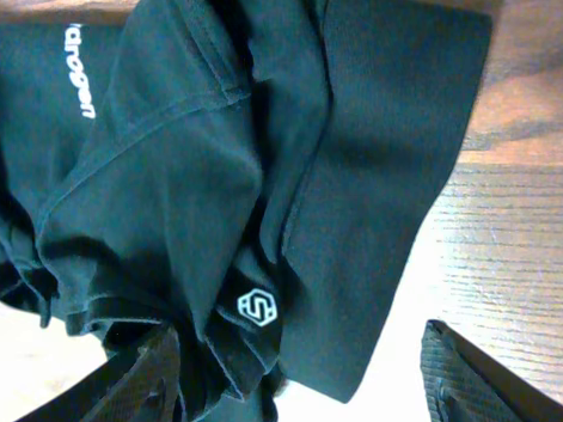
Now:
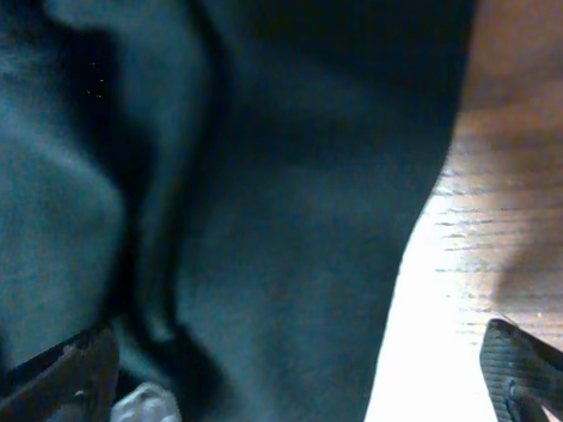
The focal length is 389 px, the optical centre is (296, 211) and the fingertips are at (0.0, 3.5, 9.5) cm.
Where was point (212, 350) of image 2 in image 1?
[297, 273]
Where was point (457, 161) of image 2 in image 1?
[456, 177]
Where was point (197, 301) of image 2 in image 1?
[296, 242]
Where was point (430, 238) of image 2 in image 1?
[436, 220]
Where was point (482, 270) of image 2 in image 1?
[463, 242]
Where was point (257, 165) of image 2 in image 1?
[344, 166]
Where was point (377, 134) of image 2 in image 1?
[412, 155]
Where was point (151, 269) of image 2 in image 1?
[272, 220]
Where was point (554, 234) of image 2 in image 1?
[505, 224]
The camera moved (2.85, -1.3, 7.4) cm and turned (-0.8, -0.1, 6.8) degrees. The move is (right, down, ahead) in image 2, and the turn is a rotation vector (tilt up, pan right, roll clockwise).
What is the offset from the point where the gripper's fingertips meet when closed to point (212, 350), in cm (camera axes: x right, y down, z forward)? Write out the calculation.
In image 1: (297, 273)
Lens distortion: small
With the camera's turn undone = (297, 273) rotated by (0.8, 0.1, -6.8) degrees = (305, 267)
Shift in x = 305 − 212 = 93 px
Pixels from centre = 305 − 296 = 9 px
Depth = (focal length × move right − pixels from centre × move ahead) / shift = (389 × 2.85 − 9 × 7.4) / 93 = (1108.65 − 66.6) / 93 = 1042.05 / 93 = 11.2 cm
Right of the camera = (x − centre x) × depth / focal length = (212 − 296) × 11.2 / 389 = -2.4 cm
Down from the camera = (y − centre y) × depth / focal length = (350 − 211) × 11.2 / 389 = 4.0 cm
Offset = (right, down, depth) − fingertips = (-2.4, 4.0, 11.2) − (0.0, 3.5, 9.5) = (-2.4, 0.5, 1.7) cm
Would the fingertips close on that exact spot? maybe
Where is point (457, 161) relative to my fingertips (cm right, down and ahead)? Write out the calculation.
In image 1: (456, 177)
Lens distortion: small
With the camera's turn undone = (456, 177) rotated by (0.8, 0.1, -6.8) degrees = (452, 153)
Shift in y = 153 − 161 = -8 px, too small to triangulate
Estimated depth ≈ 9.2 cm
Right of the camera = (x − centre x) × depth / focal length = (457 − 296) × 9.2 / 389 = 3.8 cm
Down from the camera = (y − centre y) × depth / focal length = (161 − 211) × 9.2 / 389 = -1.2 cm
Offset = (right, down, depth) − fingertips = (3.8, -1.2, 9.2) − (0.0, 3.5, 9.5) = (3.8, -4.7, -0.3) cm
Would the fingertips close on that exact spot? no
